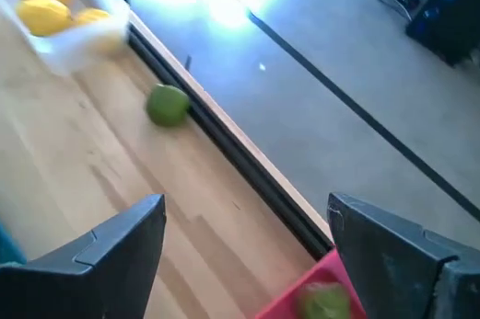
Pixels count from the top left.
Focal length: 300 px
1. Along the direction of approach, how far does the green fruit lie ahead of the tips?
~0.256 meters
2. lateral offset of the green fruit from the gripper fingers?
0.077 meters to the left
